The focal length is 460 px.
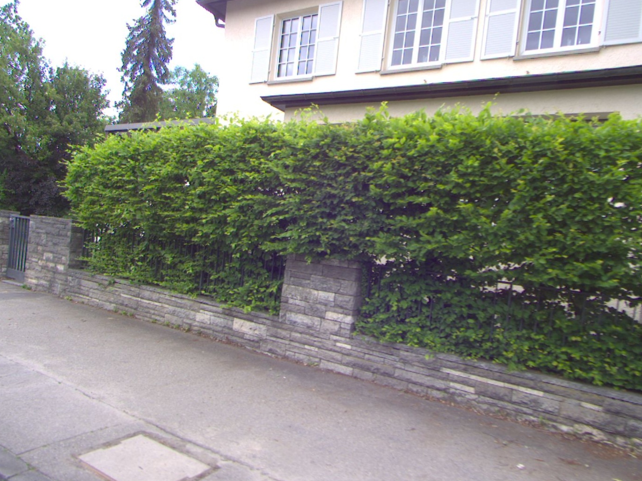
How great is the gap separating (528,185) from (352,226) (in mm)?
1864

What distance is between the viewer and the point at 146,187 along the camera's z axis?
22.6ft

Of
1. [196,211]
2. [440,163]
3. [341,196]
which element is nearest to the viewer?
[440,163]

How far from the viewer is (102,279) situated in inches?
308

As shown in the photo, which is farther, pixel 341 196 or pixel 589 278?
pixel 341 196

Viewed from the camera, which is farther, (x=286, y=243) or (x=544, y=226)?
(x=286, y=243)

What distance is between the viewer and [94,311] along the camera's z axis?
7.59 m

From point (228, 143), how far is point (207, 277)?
83.0 inches

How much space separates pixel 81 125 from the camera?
20455 millimetres

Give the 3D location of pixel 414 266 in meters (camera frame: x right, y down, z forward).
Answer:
(1.05, 0.28, 5.15)

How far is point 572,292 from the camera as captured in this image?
4563 mm

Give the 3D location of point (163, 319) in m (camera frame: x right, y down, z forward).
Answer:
(-2.39, 1.15, 6.97)

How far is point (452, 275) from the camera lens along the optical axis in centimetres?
484

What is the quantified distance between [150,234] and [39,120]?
1746cm

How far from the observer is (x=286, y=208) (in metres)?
5.58

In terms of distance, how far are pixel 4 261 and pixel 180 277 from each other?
5.48m

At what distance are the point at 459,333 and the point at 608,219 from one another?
5.52ft

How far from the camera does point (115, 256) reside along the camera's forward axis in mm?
8091

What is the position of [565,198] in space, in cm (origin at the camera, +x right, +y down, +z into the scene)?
(210, -34, 395)

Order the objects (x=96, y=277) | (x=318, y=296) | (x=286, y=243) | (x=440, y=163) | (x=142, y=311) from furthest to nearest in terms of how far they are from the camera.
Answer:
(x=96, y=277) → (x=142, y=311) → (x=286, y=243) → (x=318, y=296) → (x=440, y=163)

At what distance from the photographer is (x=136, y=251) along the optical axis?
25.0ft

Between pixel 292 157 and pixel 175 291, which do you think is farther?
pixel 175 291

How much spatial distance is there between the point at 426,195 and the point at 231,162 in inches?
100.0
